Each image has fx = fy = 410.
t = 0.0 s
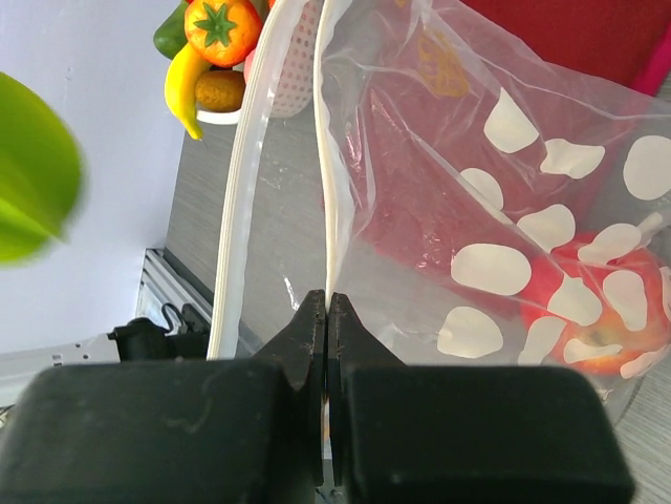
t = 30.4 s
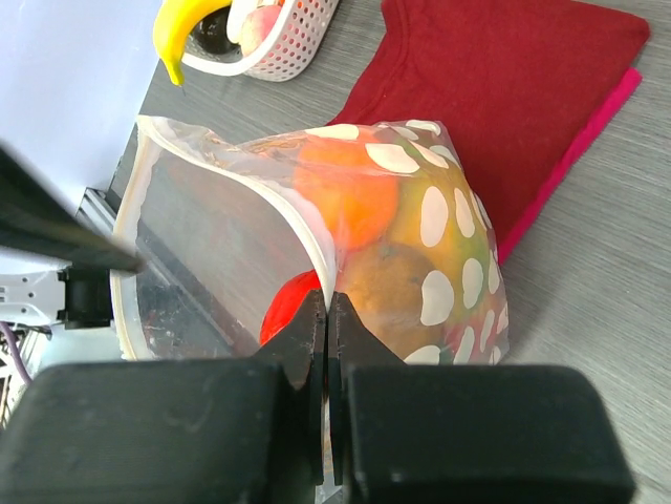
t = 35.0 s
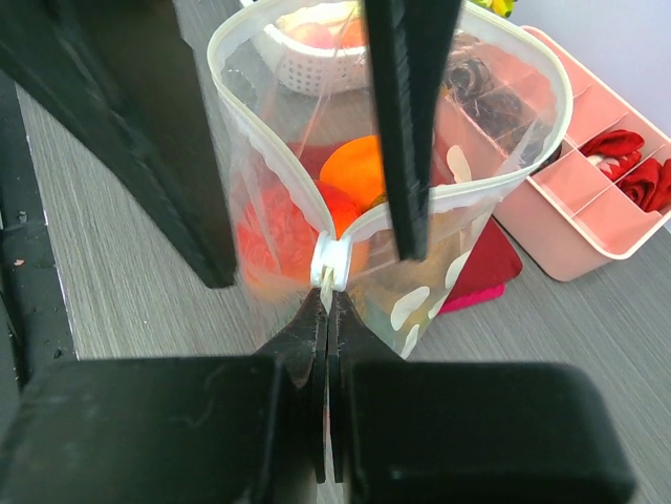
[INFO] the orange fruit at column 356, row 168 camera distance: 26 cm.
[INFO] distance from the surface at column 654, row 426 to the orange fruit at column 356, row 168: 42 cm.
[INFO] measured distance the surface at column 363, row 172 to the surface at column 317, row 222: 13 cm.
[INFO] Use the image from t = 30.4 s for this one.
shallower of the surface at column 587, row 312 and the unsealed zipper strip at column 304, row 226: The unsealed zipper strip at column 304, row 226.
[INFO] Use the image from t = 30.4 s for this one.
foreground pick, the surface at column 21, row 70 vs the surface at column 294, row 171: The surface at column 294, row 171.
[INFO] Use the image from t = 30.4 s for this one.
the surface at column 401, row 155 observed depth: 21 cm.
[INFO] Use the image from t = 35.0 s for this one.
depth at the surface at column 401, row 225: 9 cm.
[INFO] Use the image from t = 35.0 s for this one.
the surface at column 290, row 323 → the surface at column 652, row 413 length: 48 cm.
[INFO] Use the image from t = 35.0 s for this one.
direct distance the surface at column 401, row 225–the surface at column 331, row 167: 18 cm.
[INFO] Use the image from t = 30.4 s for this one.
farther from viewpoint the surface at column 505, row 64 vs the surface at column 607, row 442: The surface at column 505, row 64.
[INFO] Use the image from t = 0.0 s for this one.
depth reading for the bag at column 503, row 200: 27 cm.
